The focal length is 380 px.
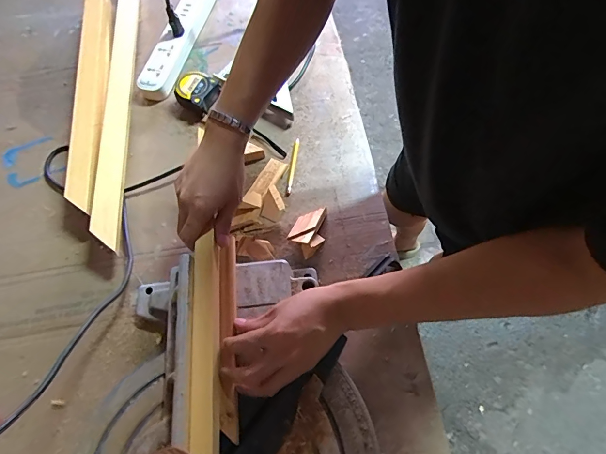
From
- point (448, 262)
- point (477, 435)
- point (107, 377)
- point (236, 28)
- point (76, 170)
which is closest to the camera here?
point (448, 262)

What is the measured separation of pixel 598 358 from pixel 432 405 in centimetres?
105.5

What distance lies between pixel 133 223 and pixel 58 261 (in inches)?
4.85

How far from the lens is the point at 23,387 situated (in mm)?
534

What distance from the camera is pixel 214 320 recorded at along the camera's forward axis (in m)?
0.429

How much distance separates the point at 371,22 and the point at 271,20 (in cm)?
153.7

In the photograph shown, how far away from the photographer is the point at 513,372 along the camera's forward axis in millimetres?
1166

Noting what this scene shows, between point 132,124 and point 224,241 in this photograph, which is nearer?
point 224,241

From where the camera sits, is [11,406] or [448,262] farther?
[11,406]

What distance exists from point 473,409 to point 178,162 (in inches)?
43.12

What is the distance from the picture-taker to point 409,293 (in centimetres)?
37.7

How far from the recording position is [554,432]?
1.066 metres

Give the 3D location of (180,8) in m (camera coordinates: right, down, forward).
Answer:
(-0.238, -0.425, 0.745)

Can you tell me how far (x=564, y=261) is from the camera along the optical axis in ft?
0.966

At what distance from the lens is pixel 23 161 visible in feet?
2.187

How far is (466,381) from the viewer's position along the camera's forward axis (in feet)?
3.804

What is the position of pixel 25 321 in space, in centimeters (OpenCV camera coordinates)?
(-40.3, 13.8, 55.3)

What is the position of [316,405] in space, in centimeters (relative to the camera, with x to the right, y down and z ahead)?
(1.5, 19.7, 41.4)

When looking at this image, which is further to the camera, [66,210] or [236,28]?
[236,28]

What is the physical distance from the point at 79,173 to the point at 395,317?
51.8 cm

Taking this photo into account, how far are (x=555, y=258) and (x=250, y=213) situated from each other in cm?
40.4

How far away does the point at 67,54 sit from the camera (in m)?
0.778

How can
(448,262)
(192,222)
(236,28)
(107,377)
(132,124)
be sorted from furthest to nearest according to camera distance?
(236,28) → (132,124) → (107,377) → (192,222) → (448,262)
